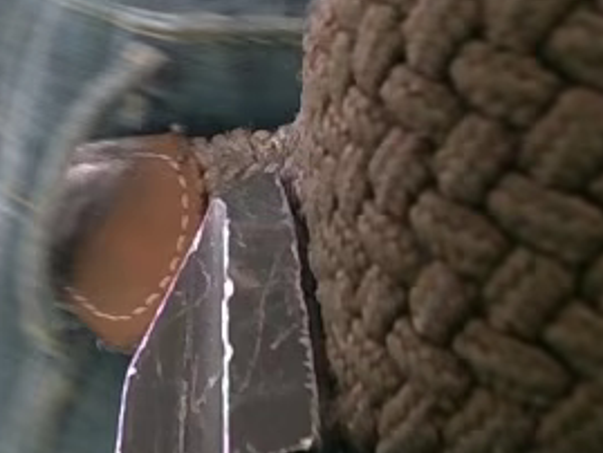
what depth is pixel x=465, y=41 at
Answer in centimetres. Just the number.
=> 5.9
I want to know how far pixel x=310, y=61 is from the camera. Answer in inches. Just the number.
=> 2.7
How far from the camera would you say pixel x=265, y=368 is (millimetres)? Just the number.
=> 65
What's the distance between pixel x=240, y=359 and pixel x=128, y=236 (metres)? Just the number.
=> 0.079
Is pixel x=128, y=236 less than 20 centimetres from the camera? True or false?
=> true
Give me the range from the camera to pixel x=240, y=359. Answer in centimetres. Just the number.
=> 6.5
